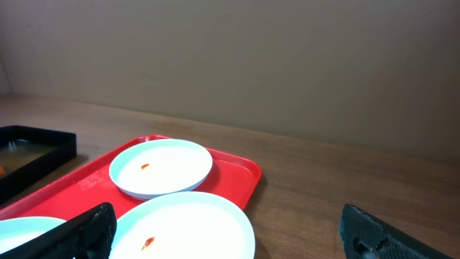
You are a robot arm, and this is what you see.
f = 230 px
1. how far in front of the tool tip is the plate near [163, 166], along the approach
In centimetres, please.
30.4 cm.
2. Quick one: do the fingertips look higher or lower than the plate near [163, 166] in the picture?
Lower.
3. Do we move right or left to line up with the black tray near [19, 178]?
Left.
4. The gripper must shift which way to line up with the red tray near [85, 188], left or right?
Left.
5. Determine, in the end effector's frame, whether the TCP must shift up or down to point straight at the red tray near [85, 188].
Down.
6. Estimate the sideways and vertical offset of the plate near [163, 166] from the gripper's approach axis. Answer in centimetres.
Left 12.6 cm, down 18.1 cm.
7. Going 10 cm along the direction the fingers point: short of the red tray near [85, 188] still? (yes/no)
Yes.
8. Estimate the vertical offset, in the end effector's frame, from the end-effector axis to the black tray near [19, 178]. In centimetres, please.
Down 15.2 cm.
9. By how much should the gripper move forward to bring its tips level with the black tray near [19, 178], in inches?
8.8 in.
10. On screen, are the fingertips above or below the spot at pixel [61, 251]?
Above.
